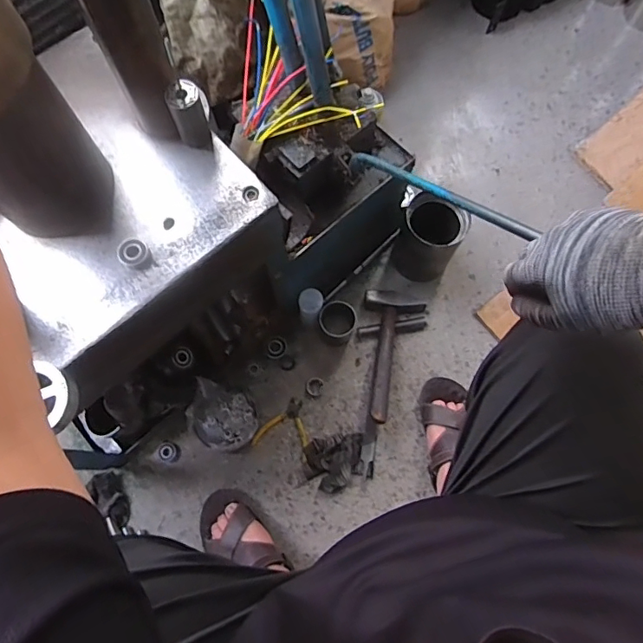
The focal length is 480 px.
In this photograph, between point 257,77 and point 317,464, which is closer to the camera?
point 257,77

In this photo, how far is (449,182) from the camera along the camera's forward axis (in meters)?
1.11

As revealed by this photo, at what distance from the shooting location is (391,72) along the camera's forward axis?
45.36 inches

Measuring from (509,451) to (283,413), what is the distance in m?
0.50

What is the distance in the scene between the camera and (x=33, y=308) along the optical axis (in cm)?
54.3

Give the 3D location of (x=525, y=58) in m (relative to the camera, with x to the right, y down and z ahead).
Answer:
(0.513, -0.661, 1.215)

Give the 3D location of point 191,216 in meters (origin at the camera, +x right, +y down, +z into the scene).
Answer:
(-0.156, -0.126, 0.578)

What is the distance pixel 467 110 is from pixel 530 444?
0.92 meters

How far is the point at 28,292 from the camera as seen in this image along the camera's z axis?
1.806 feet

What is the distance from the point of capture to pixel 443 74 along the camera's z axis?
3.858 ft

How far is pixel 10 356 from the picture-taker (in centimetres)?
23.0

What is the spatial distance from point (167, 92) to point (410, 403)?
2.234 ft

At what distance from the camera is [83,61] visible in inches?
25.10

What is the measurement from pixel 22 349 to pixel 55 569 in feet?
0.37

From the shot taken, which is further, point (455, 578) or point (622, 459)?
point (622, 459)

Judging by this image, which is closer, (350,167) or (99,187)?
(99,187)

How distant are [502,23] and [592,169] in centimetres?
44.9

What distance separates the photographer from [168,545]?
52.4 cm

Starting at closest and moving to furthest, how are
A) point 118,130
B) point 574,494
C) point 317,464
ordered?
point 574,494 < point 118,130 < point 317,464

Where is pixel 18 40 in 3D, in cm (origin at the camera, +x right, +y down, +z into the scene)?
(-24.7, -23.0, 39.5)

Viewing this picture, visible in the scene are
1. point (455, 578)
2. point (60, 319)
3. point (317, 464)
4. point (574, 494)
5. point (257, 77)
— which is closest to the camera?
point (455, 578)

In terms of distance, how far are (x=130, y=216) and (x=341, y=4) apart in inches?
27.91

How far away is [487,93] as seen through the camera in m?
1.18
